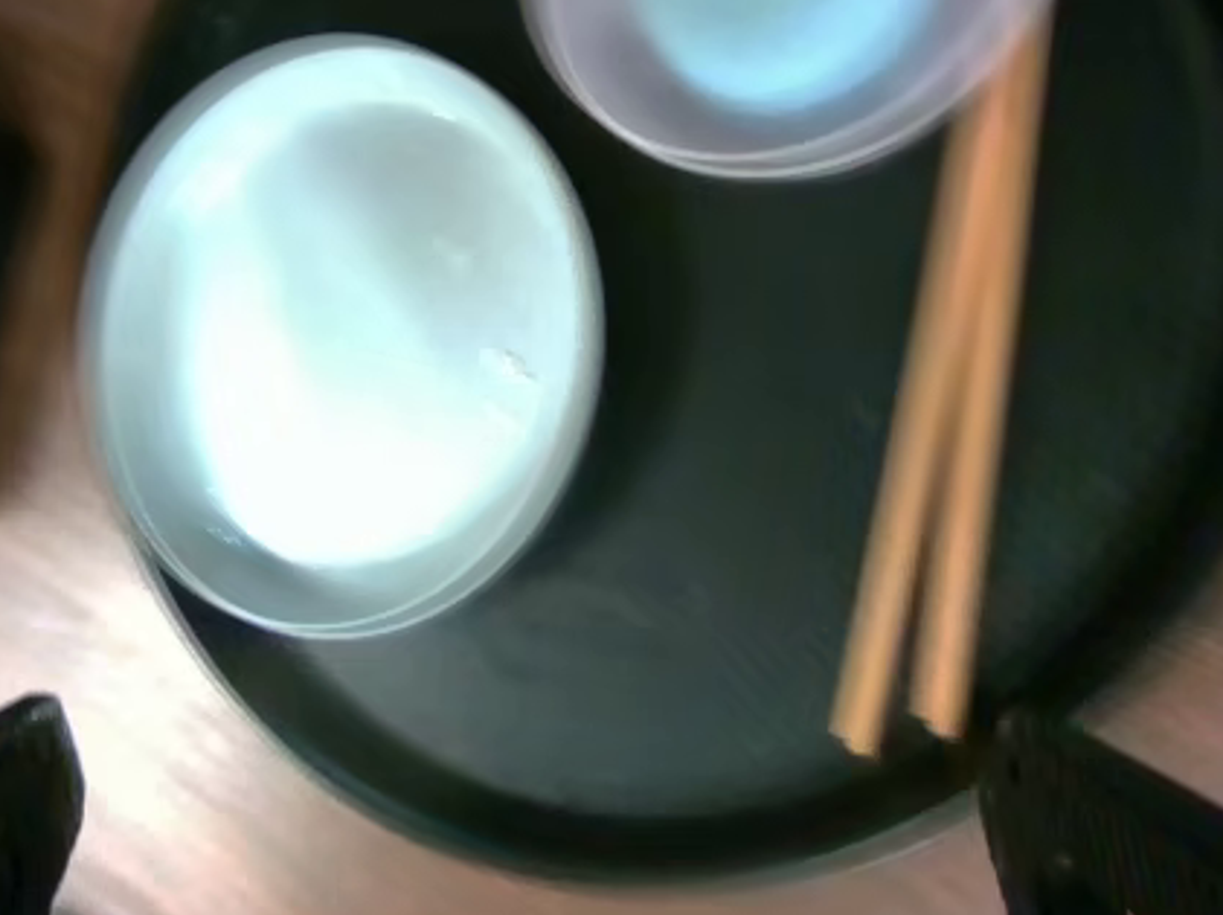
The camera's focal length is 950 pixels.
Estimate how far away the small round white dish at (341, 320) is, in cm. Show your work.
Actual size ≈ 19.6 cm
Edges: (341, 36), (341, 637)
Size in pixels = 637 − 36 = 601 px
Depth = focal length × actual size / size in pixels = 950 × 19.6 / 601 = 31.0 cm
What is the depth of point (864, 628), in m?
0.25
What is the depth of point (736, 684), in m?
0.26
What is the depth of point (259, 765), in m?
0.34
